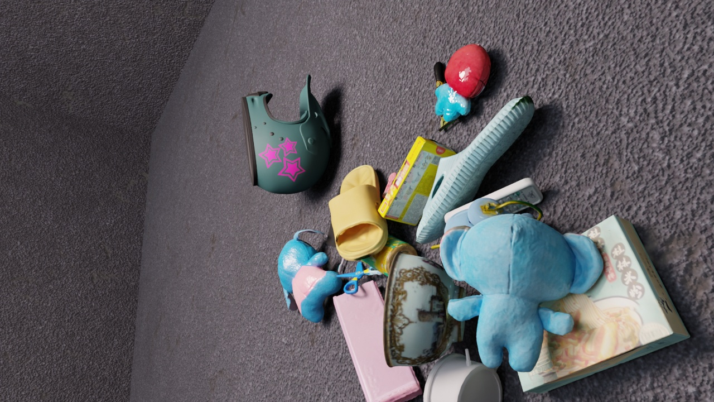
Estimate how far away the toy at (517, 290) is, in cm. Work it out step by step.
Edges: (442, 265), (603, 265)
Real size across the line of sight ≈ 19.0 cm
Size in pixels = 603 − 442 = 161 px
Focal length ≈ 510 px
Distance = focal length × real size ÷ size in pixels = 510 × 19.0 ÷ 161 = 60.2 cm
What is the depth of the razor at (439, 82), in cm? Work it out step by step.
Edges: (441, 62), (447, 128)
Real size across the line of sight ≈ 11.9 cm
Size in pixels = √((447 − 441)² + (128 − 62)²) = 66 px
Distance = focal length × real size ÷ size in pixels = 510 × 11.9 ÷ 66 = 92.0 cm
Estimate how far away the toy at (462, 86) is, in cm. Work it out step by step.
Edges: (477, 44), (440, 129)
Real size across the line of sight ≈ 15.3 cm
Size in pixels = √((477 − 440)² + (129 − 44)²) = 93 px
Distance = focal length × real size ÷ size in pixels = 510 × 15.3 ÷ 93 = 83.9 cm
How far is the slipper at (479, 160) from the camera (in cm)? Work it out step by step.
Edges: (526, 96), (417, 242)
Real size across the line of sight ≈ 27.3 cm
Size in pixels = √((526 − 417)² + (242 − 96)²) = 182 px
Distance = focal length × real size ÷ size in pixels = 510 × 27.3 ÷ 182 = 76.5 cm
